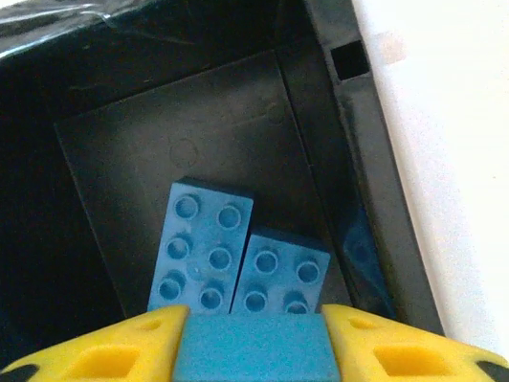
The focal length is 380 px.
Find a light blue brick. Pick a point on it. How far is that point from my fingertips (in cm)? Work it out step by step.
Where the fingertips would meet: at (256, 324), depth ≈ 9.3 cm
Light blue brick: at (237, 363), depth ≈ 7.0 cm
Forward = object depth − fingertip depth = 7.0 − 9.3 = -2.3 cm
Right of the fingertips ≈ -0.4 cm
Down from the fingertips ≈ -0.1 cm
Distance = √(forward² + right² + down²) = √((-2.3)² + (-0.4)² + (-0.1)²) = 2.3 cm
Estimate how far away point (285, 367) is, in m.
0.069
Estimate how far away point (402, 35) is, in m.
0.150
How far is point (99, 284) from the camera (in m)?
0.156
